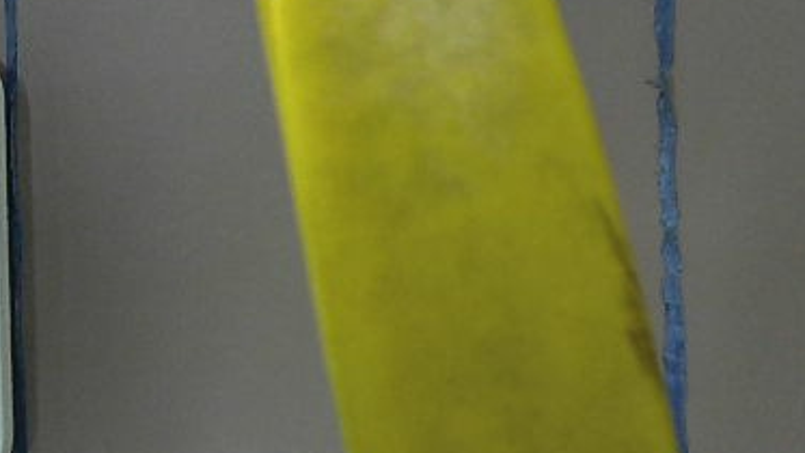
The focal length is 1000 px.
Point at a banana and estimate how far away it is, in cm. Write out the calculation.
Location: (497, 391)
Edge pixels: (304, 255), (610, 181)
Span in the image = √((610 − 304)² + (255 − 181)²) = 315 px
True span ≈ 4.2 cm
Depth = focal length × true span ÷ span in the image = 1000 × 4.2 ÷ 315 = 13.3 cm
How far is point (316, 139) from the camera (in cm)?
13.0
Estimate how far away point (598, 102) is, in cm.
42.8
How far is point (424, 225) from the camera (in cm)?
12.6
